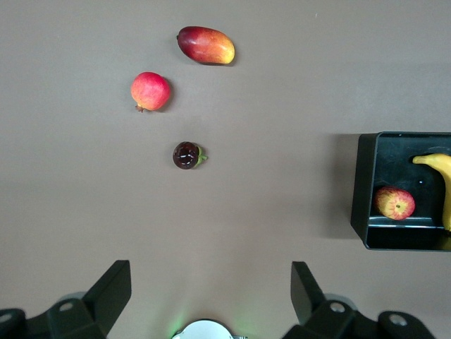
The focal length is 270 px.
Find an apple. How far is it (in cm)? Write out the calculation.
Location: (393, 201)
Opposite edges: (389, 218), (399, 187)
Apparent size = √((399 − 389)² + (218 − 187)²) = 33 px
Actual size ≈ 6.8 cm
Distance = focal length × actual size / apparent size = 270 × 6.8 / 33 = 55.6 cm
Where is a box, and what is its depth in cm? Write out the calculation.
Location: (385, 153)
Opposite edges: (400, 132), (400, 249)
Apparent size = 249 − 132 = 117 px
Actual size ≈ 25.1 cm
Distance = focal length × actual size / apparent size = 270 × 25.1 / 117 = 57.9 cm
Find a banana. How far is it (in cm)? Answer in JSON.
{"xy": [439, 162], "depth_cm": 58.8}
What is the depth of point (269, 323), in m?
0.718
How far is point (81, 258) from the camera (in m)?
0.712
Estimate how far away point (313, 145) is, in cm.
62.5
